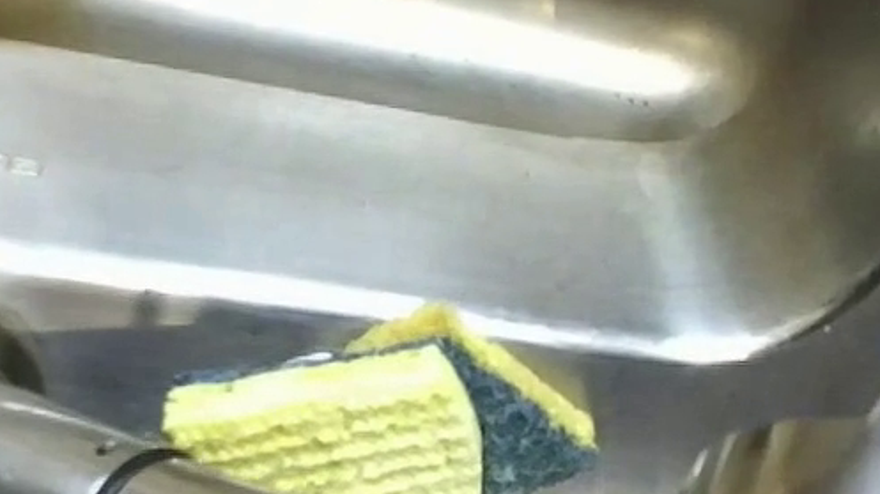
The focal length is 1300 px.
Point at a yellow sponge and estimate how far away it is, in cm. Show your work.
Location: (349, 434)
Opposite edges: (230, 379), (483, 459)
Span in pixels = sqrt((483 - 230)^2 + (459 - 379)^2) = 265 px
Actual span: about 6.4 cm
Distance from the camera = focal length * actual span / span in pixels = 1300 * 6.4 / 265 = 31.4 cm
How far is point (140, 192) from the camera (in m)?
0.341
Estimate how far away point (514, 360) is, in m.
0.345
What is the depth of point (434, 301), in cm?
32.9
